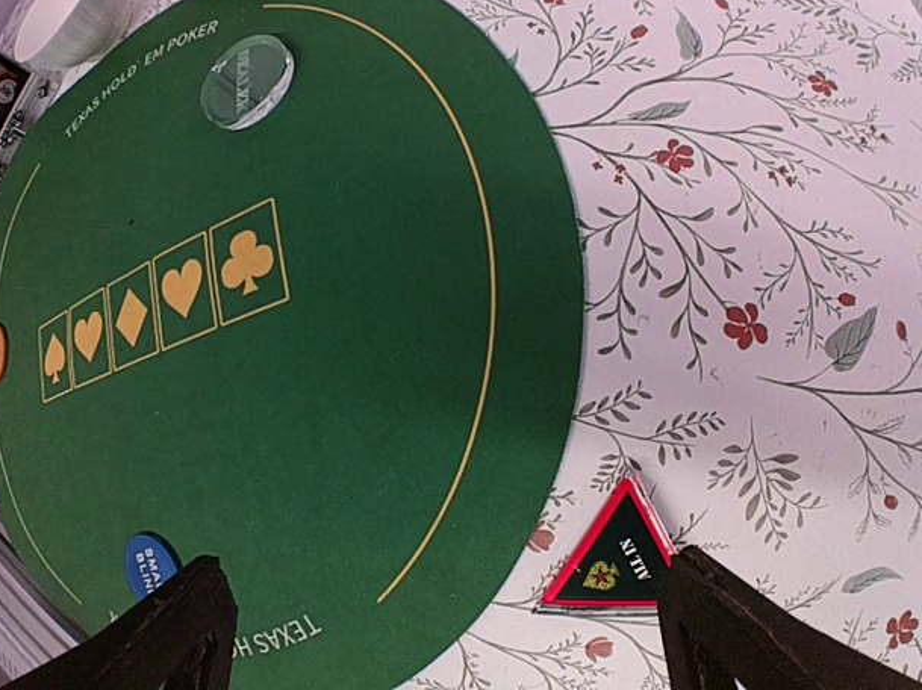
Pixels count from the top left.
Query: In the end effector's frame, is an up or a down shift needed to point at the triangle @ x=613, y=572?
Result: Down
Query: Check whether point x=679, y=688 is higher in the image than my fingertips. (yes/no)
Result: No
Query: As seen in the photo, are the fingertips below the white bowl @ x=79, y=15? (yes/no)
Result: Yes
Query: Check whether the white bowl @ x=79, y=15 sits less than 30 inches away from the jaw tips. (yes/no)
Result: Yes
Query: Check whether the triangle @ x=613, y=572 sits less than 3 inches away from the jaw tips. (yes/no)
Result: No
